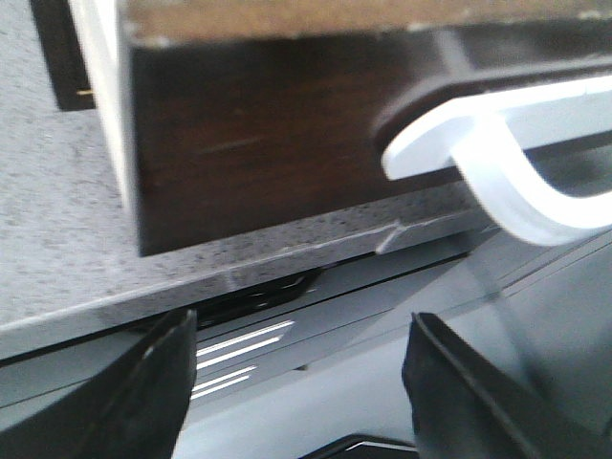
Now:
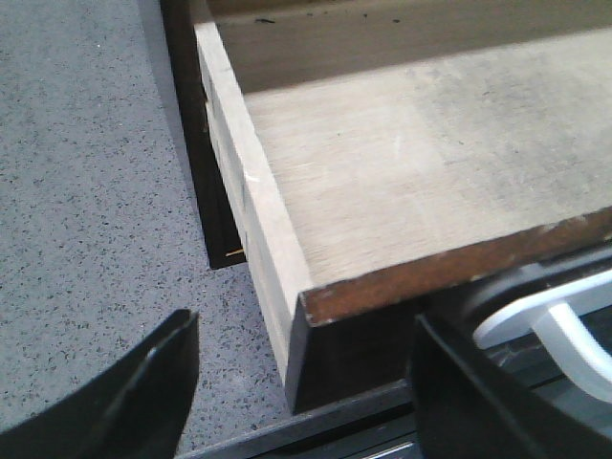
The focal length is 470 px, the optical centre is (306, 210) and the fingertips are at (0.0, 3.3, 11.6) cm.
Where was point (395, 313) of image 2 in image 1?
[287, 70]
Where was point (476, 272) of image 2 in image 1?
[416, 18]
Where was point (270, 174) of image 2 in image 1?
out of view
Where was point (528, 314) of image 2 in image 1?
[452, 130]
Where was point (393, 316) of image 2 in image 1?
[284, 84]
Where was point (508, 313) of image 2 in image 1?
[431, 122]
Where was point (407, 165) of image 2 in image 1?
out of view
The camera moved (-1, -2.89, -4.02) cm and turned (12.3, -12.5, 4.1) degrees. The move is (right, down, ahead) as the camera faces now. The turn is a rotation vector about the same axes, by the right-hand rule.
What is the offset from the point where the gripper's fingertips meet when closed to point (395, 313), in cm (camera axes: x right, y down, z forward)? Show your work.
Same point in image 1: (287, 70)
Lens distortion: small
With the camera's turn undone = (287, 70) rotated by (-12.3, 12.5, -4.1) degrees = (383, 172)
Shift in y = 172 - 313 = -141 px
Pixels from centre = 172 - 210 = -38 px
Depth = (focal length × move down - pixels from centre × move ahead) / shift = (470 × (-2.89) - (-38) × (-4.02)) / (-141) = (-1358.3 - 152.76) / (-141) = -1511.06 / (-141) = 10.7 cm
Right of the camera = (x - centre x) × depth / focal length = (395 - 306) × 10.7 / 470 = 2.0 cm
Down from the camera = (y - centre y) × depth / focal length = (313 - 210) × 10.7 / 470 = 2.3 cm
Offset = (right, down, depth) - fingertips = (2.0, 2.3, 10.7) - (0.0, 3.3, 11.6) = (2.0, -1.0, -0.9) cm
Is that point where the fingertips would close? maybe
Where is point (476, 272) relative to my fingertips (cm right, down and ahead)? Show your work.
Same point in image 1: (416, 18)
Lens distortion: small
With the camera's turn undone = (416, 18) rotated by (-12.3, 12.5, -4.1) degrees = (510, 108)
Shift in y = 108 - 272 = -164 px
Pixels from centre = 108 - 210 = -102 px
Depth = (focal length × move down - pixels from centre × move ahead) / shift = (470 × (-2.89) - (-102) × (-4.02)) / (-164) = (-1358.3 - 410.04) / (-164) = -1768.34 / (-164) = 10.8 cm
Right of the camera = (x - centre x) × depth / focal length = (476 - 306) × 10.8 / 470 = 3.9 cm
Down from the camera = (y - centre y) × depth / focal length = (272 - 210) × 10.8 / 470 = 1.4 cm
Offset = (right, down, depth) - fingertips = (3.9, 1.4, 10.8) - (0.0, 3.3, 11.6) = (3.9, -1.9, -0.8) cm
Is that point where the fingertips would close? no
